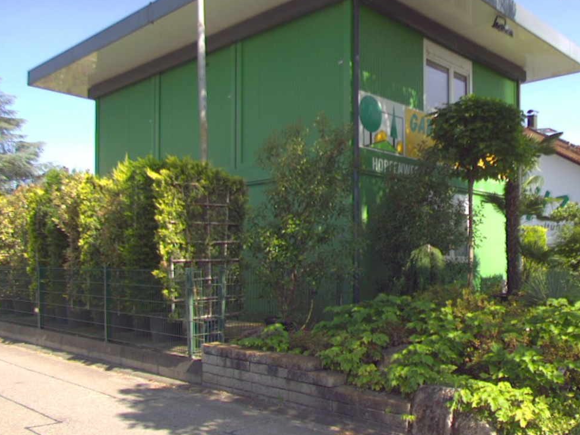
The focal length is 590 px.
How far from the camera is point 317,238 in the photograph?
25.0 feet

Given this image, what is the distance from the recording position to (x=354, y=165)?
791 centimetres

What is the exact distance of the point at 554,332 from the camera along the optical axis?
17.3ft

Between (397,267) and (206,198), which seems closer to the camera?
(206,198)

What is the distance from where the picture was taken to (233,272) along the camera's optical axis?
8325 mm

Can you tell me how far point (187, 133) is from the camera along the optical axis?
13.1 metres

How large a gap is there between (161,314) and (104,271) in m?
1.39

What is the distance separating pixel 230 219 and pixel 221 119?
4.24 meters

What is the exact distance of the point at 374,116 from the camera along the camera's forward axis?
10.0 m

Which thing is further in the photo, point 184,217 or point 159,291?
point 159,291

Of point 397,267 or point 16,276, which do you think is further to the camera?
point 16,276

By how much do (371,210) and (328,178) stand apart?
2287 millimetres

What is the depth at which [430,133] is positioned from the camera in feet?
32.4

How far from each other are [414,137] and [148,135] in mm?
6564

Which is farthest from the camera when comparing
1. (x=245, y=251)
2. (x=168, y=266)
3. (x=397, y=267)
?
(x=397, y=267)

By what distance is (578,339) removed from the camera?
5122 millimetres

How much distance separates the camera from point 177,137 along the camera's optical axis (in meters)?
13.4

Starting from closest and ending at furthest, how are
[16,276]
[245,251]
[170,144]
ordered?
[245,251]
[16,276]
[170,144]

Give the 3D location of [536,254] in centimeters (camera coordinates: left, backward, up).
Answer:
(-443, -1022, -65)

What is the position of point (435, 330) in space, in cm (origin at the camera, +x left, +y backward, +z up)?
(-150, -595, -113)

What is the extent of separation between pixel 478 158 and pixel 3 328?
9.47 meters

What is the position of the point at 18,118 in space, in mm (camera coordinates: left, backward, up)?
(25082, -58387, 8867)

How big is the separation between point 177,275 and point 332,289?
237cm
